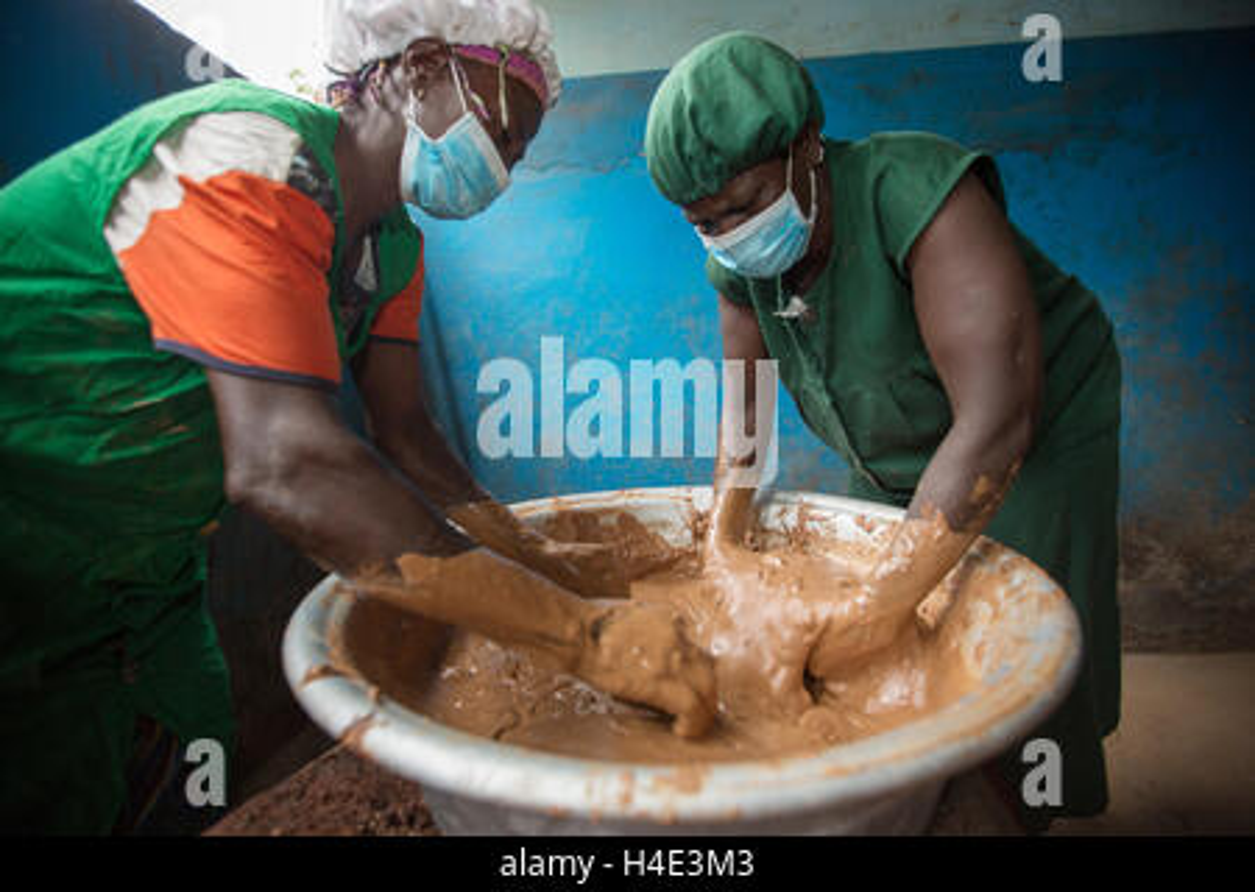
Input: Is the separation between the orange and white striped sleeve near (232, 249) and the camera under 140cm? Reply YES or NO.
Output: YES
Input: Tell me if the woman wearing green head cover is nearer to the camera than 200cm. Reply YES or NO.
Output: YES
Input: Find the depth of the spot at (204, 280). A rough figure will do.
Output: About 62cm
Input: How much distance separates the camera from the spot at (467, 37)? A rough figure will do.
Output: About 89cm
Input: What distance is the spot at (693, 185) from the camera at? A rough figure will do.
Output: About 92cm
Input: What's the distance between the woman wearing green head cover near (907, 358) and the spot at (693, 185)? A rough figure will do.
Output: About 34cm
